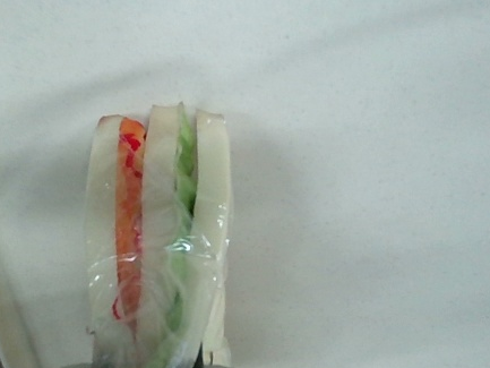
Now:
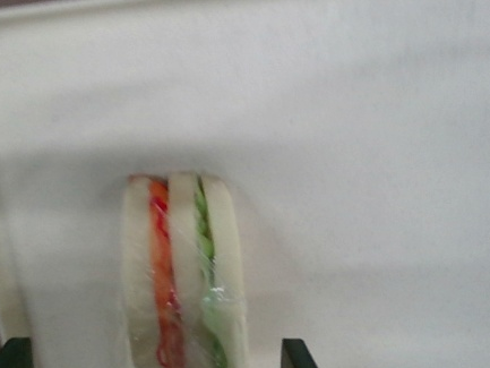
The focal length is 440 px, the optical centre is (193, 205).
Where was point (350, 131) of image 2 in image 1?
[355, 44]
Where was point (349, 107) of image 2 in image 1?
[351, 15]
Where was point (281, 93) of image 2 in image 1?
[271, 7]
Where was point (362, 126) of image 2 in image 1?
[369, 36]
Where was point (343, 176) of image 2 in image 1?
[352, 98]
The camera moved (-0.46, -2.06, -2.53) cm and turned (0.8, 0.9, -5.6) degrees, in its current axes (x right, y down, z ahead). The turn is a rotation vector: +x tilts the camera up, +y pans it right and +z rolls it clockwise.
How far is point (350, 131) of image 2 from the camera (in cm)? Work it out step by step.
Same point in image 1: (355, 44)
Lens distortion: small
Corrected for the turn = (355, 44) rotated by (-0.8, -0.9, 5.6) degrees = (361, 68)
Parallax in y = 68 − 131 = -63 px
Pixels from centre = 68 − 205 = -137 px
Depth = (focal length × move down − pixels from centre × move ahead) / parallax = (440 × (-2.06) − (-137) × (-2.53)) / (-63) = (-906.4 − 346.61) / (-63) = -1253.01 / (-63) = 19.9 cm
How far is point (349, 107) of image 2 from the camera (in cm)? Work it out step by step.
Same point in image 1: (351, 15)
Lens distortion: small
Corrected for the turn = (351, 15) rotated by (-0.8, -0.9, 5.6) degrees = (360, 39)
Parallax in y = 39 − 107 = -68 px
Pixels from centre = 39 − 205 = -166 px
Depth = (focal length × move down − pixels from centre × move ahead) / parallax = (440 × (-2.06) − (-166) × (-2.53)) / (-68) = (-906.4 − 419.98) / (-68) = -1326.38 / (-68) = 19.5 cm
